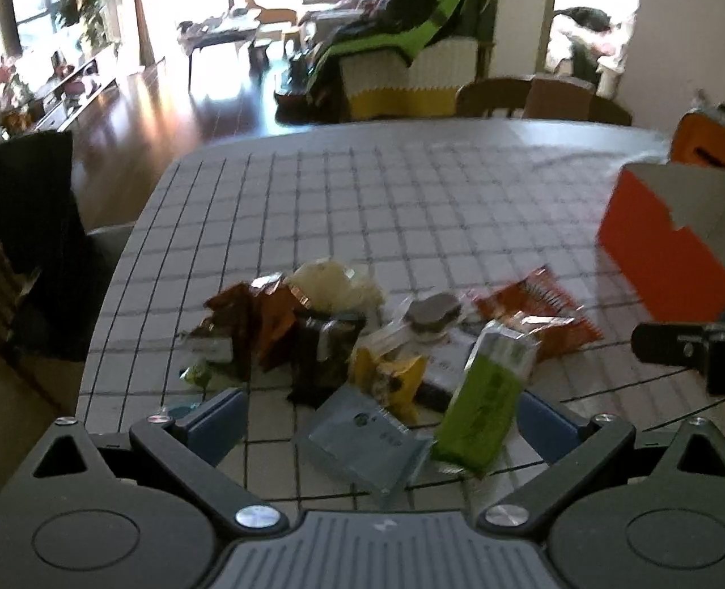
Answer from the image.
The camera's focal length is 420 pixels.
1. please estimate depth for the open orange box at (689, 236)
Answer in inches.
Approximately 12.2 in.
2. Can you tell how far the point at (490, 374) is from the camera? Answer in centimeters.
Approximately 29.3 cm.
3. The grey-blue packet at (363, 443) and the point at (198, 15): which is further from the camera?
The point at (198, 15).
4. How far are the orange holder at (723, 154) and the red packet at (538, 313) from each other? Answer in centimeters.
Approximately 50.3 cm.
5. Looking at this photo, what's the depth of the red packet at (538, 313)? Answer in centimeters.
Approximately 34.4 cm.
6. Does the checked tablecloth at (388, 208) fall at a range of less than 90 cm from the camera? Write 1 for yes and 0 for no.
1
